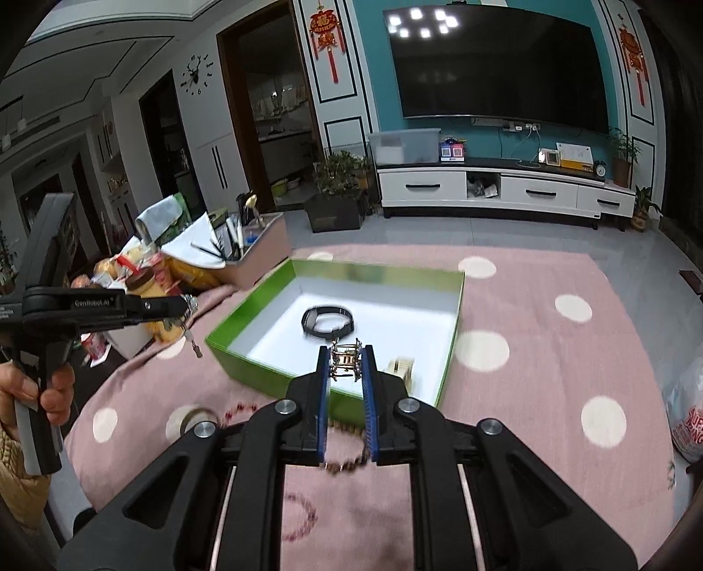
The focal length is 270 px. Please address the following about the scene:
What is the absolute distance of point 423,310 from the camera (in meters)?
0.382

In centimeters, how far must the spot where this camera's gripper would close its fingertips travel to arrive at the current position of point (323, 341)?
24.6

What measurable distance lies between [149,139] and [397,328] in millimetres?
4187

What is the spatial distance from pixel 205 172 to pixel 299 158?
1.371 meters

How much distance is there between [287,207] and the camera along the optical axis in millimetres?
2748

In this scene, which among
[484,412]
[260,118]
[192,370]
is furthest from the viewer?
[260,118]

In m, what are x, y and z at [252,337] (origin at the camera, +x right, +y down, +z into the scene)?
(-0.139, 0.077, 0.374)

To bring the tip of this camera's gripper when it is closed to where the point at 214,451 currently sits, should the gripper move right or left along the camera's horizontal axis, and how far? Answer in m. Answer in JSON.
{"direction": "left", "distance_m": 0.036}

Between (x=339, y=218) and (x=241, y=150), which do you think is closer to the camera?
(x=339, y=218)

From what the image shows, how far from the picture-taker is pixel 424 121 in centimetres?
168.4

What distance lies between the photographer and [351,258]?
0.558 metres

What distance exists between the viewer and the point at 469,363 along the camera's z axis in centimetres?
29.1

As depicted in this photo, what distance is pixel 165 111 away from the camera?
2791mm

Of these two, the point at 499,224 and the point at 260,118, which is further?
the point at 260,118

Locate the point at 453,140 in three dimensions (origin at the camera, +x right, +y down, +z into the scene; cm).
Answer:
(73.0, -99.8, 157.4)

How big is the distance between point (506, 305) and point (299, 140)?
3767 millimetres

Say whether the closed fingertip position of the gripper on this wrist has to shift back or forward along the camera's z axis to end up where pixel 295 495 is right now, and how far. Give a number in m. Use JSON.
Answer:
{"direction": "forward", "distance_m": 0.065}

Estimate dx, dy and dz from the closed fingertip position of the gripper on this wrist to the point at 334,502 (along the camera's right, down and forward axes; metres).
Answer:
(-0.013, 0.159, 0.057)

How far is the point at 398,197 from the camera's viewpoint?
1792mm

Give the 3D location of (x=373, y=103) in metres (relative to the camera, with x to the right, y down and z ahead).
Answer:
(0.195, -1.371, 1.707)

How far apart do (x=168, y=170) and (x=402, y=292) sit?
420.7cm

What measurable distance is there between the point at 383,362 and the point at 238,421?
7.53 inches

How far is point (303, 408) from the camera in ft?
0.253

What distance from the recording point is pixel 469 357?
298mm

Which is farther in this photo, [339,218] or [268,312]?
[339,218]

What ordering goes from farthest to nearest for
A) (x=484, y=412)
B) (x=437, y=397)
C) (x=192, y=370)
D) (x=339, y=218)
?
(x=339, y=218), (x=192, y=370), (x=484, y=412), (x=437, y=397)

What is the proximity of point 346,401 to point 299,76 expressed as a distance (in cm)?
434.7
